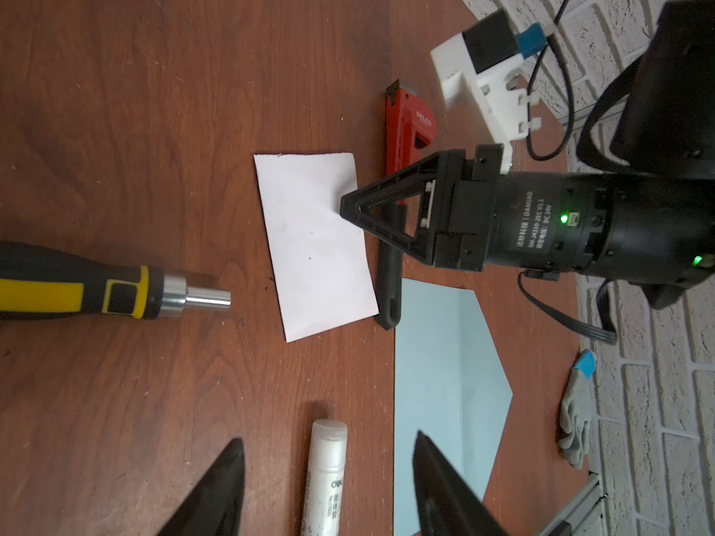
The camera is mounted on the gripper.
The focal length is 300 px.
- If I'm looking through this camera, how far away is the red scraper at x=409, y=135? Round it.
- Roughly 30 cm.
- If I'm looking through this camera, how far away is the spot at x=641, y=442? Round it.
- Roughly 63 cm.
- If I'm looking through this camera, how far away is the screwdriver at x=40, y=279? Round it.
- Roughly 11 cm.
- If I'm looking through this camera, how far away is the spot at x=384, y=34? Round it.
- Roughly 33 cm.
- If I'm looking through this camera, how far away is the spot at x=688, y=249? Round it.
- Roughly 17 cm.
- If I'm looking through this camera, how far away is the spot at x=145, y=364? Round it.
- Roughly 15 cm.
